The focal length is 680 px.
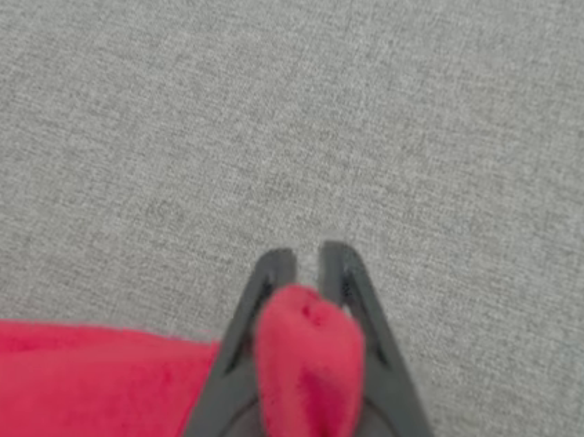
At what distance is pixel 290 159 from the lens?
198 millimetres

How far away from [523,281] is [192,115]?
0.11 m

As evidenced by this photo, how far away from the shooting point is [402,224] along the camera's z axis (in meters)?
0.19

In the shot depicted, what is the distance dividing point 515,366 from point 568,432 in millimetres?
19

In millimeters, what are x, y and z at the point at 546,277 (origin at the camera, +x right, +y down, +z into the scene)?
(67, 16, 178)

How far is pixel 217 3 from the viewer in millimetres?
225

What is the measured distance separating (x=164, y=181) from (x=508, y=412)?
112mm

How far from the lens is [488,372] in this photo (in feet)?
0.56

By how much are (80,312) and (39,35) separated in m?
0.10

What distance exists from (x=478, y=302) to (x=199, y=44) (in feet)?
0.39

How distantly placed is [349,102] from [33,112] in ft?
0.32

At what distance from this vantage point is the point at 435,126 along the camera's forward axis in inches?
7.81

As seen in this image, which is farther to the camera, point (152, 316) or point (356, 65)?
point (356, 65)

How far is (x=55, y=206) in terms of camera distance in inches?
7.84

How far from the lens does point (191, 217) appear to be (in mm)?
193

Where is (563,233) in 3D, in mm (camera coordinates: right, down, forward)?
(74, 4, 183)

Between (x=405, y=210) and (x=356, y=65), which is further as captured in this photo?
(x=356, y=65)

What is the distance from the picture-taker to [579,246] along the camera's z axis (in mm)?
181

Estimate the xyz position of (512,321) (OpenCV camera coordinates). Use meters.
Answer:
(0.057, 0.027, 0.175)

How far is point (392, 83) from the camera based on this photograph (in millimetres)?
206
